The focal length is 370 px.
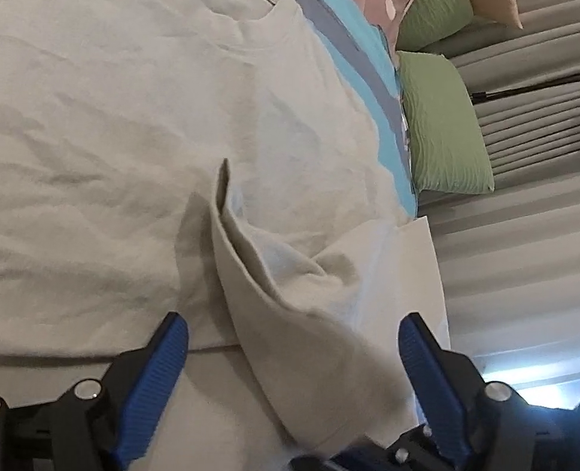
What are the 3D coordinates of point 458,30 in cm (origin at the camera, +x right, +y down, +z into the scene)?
(66.7, -80.3, 117.9)

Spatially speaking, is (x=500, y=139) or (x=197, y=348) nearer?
(x=197, y=348)

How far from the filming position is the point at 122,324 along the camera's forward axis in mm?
98

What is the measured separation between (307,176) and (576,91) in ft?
4.47

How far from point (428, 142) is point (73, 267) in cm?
106.7

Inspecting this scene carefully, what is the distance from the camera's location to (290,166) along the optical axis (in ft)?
0.64

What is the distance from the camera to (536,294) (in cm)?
100.2

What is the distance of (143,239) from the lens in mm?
111

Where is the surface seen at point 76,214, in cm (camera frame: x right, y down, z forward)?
(-6.1, -0.5, 9.2)

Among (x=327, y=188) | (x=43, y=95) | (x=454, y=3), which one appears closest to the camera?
(x=43, y=95)

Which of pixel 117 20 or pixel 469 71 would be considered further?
pixel 469 71

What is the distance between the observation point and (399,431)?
0.484 feet

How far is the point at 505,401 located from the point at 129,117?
0.14m

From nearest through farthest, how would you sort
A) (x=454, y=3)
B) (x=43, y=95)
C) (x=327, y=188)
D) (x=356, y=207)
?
(x=43, y=95) < (x=327, y=188) < (x=356, y=207) < (x=454, y=3)

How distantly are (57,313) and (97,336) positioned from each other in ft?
0.04

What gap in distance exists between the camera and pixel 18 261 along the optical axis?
7.5 centimetres

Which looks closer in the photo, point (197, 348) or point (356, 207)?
point (197, 348)

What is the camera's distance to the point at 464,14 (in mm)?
1102

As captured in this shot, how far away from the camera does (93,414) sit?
0.06m

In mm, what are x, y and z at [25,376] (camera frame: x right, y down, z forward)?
(-66, 36, 69)

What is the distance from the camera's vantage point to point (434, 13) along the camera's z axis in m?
1.05

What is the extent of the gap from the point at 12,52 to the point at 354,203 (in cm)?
22.2

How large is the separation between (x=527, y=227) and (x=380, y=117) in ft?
3.17
